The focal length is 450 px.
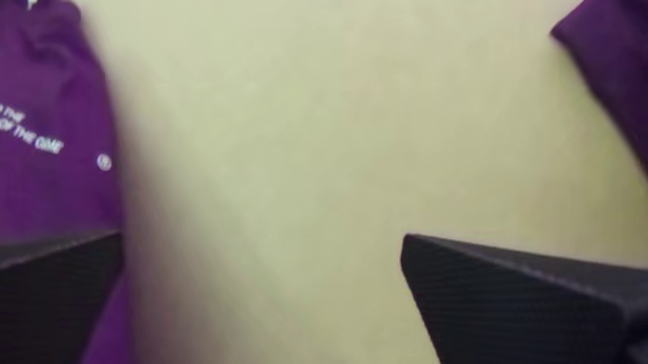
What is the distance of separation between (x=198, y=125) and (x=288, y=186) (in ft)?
0.243

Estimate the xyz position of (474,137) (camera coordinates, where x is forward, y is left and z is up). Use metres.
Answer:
(0.251, -0.089, 0.024)

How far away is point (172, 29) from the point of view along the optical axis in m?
0.300

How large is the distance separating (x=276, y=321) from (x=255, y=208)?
68 mm

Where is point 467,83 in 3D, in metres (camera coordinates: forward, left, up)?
(0.258, -0.088, 0.057)

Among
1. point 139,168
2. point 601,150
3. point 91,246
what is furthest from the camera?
point 139,168

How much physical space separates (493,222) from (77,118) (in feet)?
0.857

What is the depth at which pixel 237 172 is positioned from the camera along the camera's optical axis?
269 mm

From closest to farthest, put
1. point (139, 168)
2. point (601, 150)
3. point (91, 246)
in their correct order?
point (91, 246) → point (601, 150) → point (139, 168)

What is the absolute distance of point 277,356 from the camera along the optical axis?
242mm

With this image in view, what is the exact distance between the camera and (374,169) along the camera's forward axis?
0.843 ft

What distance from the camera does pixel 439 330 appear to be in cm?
9.6

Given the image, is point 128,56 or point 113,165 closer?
point 113,165

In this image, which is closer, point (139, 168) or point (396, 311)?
point (396, 311)

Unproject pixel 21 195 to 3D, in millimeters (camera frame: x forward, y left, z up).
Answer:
(229, 183, -13)

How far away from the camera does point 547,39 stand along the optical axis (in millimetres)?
254

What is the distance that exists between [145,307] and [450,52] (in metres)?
0.250

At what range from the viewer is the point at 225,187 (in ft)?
0.881

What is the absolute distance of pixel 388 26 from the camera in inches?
10.76

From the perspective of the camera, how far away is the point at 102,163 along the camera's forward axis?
0.247m

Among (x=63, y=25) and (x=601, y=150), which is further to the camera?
(x=63, y=25)

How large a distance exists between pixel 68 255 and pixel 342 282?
0.607 ft

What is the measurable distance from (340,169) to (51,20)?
0.878ft
